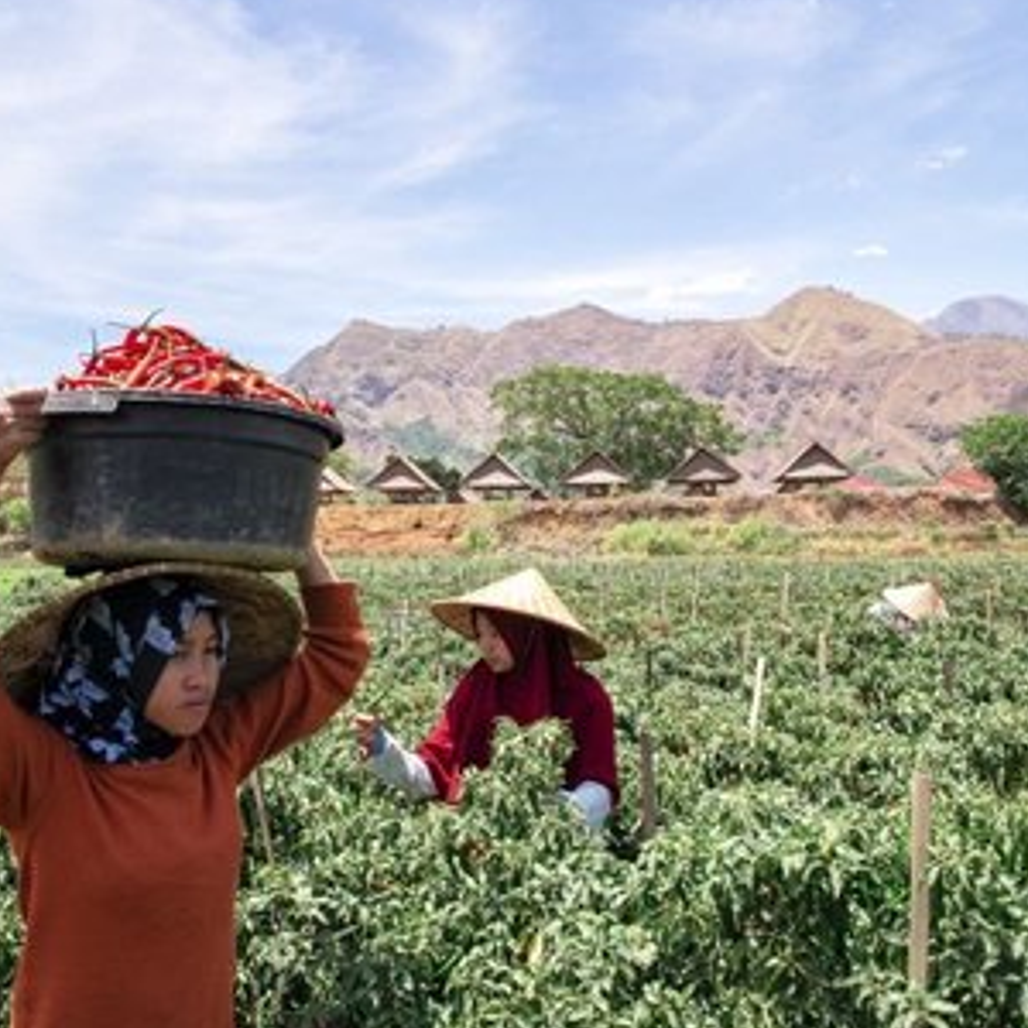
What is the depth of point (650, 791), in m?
4.234
